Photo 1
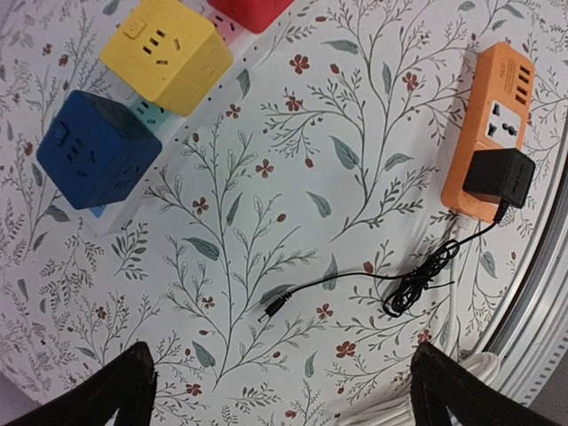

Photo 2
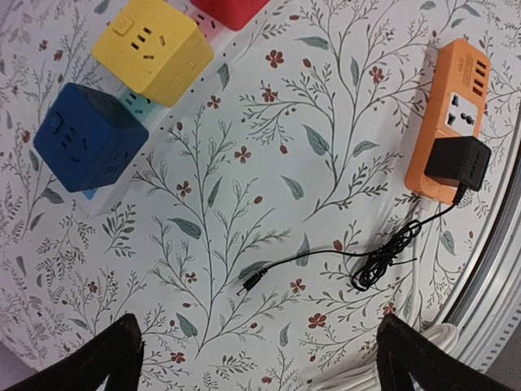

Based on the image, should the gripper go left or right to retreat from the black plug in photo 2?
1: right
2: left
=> 2
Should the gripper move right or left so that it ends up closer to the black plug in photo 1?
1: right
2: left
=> 1
